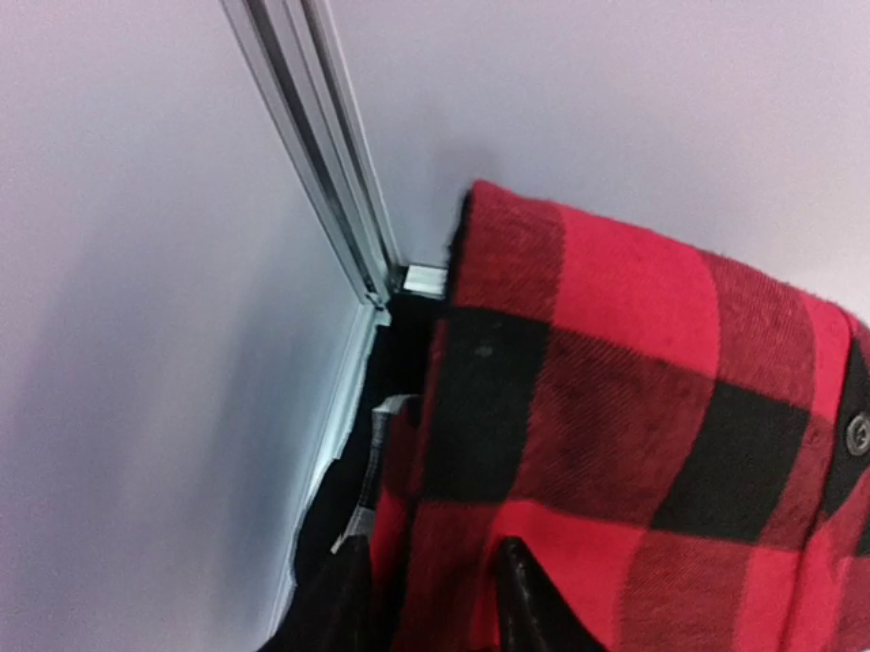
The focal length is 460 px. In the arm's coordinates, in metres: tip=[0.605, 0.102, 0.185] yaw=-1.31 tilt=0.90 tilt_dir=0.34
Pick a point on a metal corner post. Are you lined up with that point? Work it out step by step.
Metal corner post: at (320, 148)
Spot straight below the gripper: (433, 558)
Offset right in the image ≈ -0.064 m
Offset up in the image ≈ 0.186 m
Image right, in the arm's axes = (cos(yaw), sin(yaw)) = (cos(-1.31), sin(-1.31)) = (0.258, -0.966)
Image up, in the arm's axes = (-sin(yaw), cos(yaw)) = (0.966, 0.258)
Move = offset right × image right + offset up × image up = -0.064 × (0.258, -0.966) + 0.186 × (0.966, 0.258) = (0.163, 0.110) m
New position = tip + move = (0.605, 0.102) + (0.163, 0.110) = (0.768, 0.212) m
Length of the move = √(0.163² + 0.110²) = 0.197 m
Lined up (within 0.02 m)? 0.197 ≥ 0.02, so no
